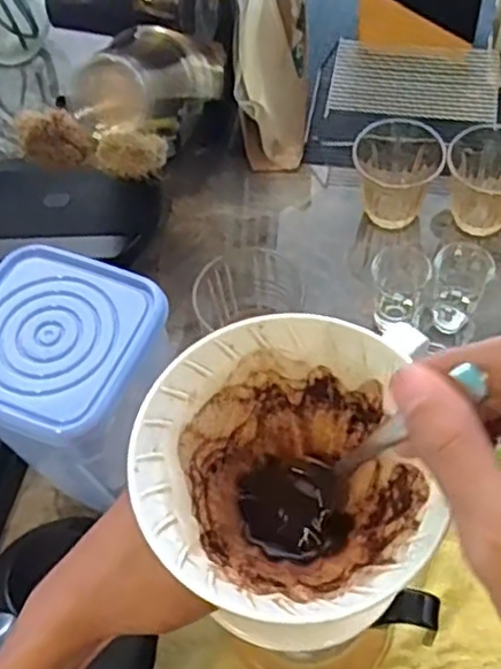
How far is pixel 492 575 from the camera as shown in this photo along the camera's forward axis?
0.596 feet

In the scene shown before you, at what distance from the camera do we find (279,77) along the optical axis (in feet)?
2.202

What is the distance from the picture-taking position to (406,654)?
456mm

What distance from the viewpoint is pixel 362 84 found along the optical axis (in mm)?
683

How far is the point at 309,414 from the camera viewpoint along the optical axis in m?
0.300

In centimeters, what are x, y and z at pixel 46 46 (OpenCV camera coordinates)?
(-22.9, -32.3, 81.9)

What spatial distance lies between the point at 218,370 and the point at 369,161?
0.398m

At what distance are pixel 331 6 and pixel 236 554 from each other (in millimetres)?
614

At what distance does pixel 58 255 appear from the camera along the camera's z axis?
41.0 cm

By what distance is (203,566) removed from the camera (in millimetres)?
244

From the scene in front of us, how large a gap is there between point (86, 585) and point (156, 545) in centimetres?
7.2

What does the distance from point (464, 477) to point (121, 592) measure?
0.534 ft

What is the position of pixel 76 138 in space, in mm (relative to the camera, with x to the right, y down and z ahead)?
(-124, -139, 517)

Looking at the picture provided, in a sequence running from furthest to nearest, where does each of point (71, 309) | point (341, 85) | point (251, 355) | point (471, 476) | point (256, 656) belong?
1. point (341, 85)
2. point (256, 656)
3. point (71, 309)
4. point (251, 355)
5. point (471, 476)

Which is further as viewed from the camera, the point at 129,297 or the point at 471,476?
the point at 129,297

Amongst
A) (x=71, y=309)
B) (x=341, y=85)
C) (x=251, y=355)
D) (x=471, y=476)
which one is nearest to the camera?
(x=471, y=476)

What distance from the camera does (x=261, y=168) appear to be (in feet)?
2.277

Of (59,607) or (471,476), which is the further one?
(59,607)

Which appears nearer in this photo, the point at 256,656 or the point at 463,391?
the point at 463,391

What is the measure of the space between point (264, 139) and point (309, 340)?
0.444 m

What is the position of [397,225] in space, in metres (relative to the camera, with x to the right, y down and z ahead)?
(0.133, -0.098, 0.649)

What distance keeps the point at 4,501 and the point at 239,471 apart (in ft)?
0.981

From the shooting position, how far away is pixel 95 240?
2.128 feet
